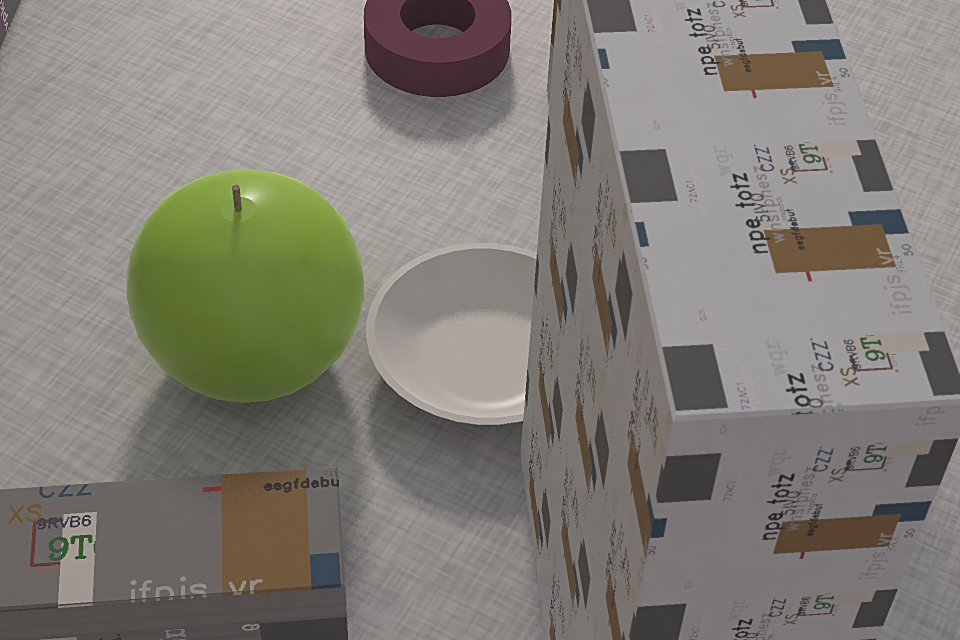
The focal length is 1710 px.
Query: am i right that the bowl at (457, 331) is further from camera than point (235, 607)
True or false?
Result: true
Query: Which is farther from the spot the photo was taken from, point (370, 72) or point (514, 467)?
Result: point (370, 72)
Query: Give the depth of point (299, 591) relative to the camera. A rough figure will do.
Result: 520 millimeters
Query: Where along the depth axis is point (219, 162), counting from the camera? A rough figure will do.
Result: 691 millimeters
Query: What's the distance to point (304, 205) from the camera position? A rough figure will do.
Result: 578 millimeters
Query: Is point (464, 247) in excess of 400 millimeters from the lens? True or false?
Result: true
